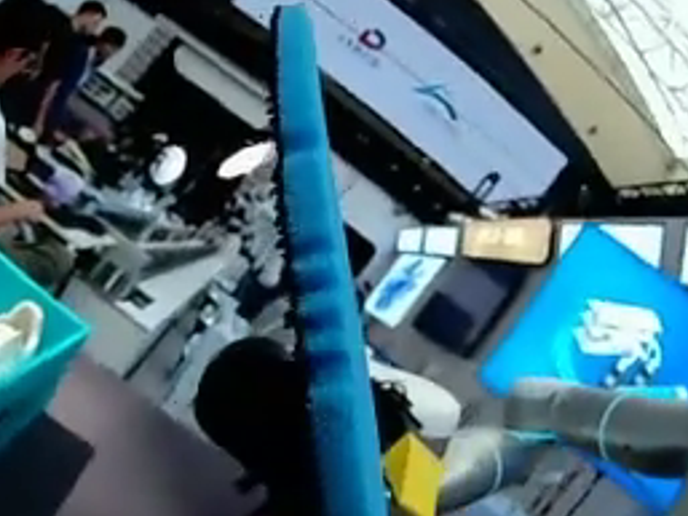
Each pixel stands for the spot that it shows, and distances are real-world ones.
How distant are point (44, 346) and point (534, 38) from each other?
6377 mm

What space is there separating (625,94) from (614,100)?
16.3cm

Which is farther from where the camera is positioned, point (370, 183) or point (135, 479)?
point (370, 183)

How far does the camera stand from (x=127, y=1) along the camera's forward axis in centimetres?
655.7

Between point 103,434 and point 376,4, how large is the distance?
6.994 m

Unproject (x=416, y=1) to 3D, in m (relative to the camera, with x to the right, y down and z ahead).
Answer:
(0.851, -3.278, 6.621)

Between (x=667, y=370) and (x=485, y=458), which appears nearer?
(x=485, y=458)

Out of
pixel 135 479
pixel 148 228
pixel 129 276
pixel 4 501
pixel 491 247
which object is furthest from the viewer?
pixel 491 247

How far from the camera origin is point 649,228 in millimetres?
4269

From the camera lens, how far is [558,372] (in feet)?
5.418

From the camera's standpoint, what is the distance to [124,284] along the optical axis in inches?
101.88

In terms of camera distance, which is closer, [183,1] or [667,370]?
[667,370]

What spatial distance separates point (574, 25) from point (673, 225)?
9.097 feet

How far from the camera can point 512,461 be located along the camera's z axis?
1.958 ft

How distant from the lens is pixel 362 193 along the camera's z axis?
7.243 metres

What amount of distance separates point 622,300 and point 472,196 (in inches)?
214.80

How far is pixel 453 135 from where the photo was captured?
22.739ft

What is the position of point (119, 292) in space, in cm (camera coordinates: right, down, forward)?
(-108.3, 14.4, 257.5)

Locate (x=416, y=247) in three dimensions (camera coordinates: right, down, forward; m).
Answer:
(0.899, -0.139, 7.050)

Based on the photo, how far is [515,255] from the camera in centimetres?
626.3

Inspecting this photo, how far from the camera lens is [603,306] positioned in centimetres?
166.7

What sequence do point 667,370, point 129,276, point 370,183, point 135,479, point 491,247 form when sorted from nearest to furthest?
point 135,479 < point 667,370 < point 129,276 < point 491,247 < point 370,183

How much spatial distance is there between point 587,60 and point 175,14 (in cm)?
500.8
